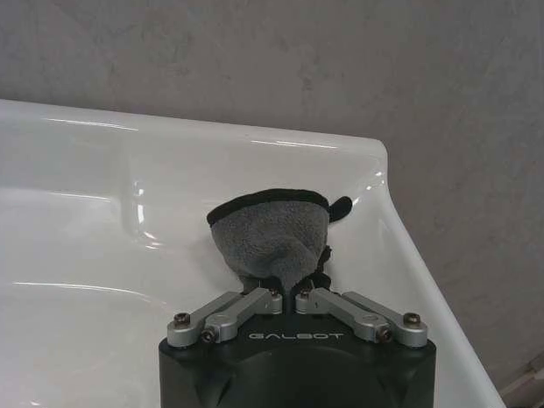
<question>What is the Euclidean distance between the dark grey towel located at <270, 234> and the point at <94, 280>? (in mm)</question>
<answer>~136 mm</answer>
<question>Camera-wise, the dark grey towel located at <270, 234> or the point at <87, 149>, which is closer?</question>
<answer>The dark grey towel located at <270, 234></answer>
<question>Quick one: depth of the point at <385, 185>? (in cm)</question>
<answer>~29 cm</answer>
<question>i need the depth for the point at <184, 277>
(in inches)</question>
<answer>~10 in</answer>
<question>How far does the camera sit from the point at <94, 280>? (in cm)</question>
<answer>~24 cm</answer>
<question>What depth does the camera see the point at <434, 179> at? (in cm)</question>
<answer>~37 cm</answer>
